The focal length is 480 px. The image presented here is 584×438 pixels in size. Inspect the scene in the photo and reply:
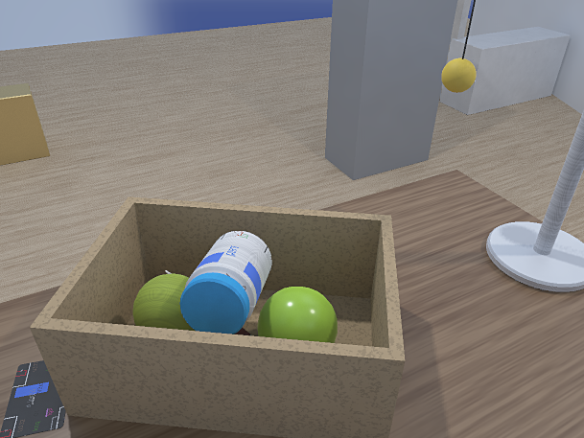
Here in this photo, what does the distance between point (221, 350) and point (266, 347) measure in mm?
36

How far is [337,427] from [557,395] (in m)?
0.235

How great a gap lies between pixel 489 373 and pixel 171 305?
33.5 centimetres

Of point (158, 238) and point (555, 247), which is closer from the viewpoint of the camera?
point (158, 238)

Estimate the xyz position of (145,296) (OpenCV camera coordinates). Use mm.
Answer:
(-143, 75, 472)

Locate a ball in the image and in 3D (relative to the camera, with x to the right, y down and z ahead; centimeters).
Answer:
(458, 75), at (20.9, -18.0, 59.3)

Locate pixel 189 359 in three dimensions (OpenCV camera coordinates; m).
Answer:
(-0.083, 0.115, 0.395)

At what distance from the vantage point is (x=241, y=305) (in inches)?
16.78

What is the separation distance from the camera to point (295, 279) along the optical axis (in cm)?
58.4

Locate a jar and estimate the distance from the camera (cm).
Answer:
(226, 284), 42.2 cm

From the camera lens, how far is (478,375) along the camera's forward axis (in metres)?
0.499

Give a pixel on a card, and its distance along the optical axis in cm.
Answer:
(33, 403), 47.2 cm

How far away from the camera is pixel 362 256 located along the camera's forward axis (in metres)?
0.552

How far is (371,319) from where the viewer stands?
55.5 cm

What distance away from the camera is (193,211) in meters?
0.544

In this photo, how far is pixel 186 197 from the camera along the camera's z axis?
221.5cm

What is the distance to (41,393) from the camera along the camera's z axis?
481 millimetres

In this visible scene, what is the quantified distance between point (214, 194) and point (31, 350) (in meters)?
1.739

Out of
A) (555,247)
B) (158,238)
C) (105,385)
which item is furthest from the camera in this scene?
(555,247)

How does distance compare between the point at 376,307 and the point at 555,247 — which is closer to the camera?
the point at 376,307
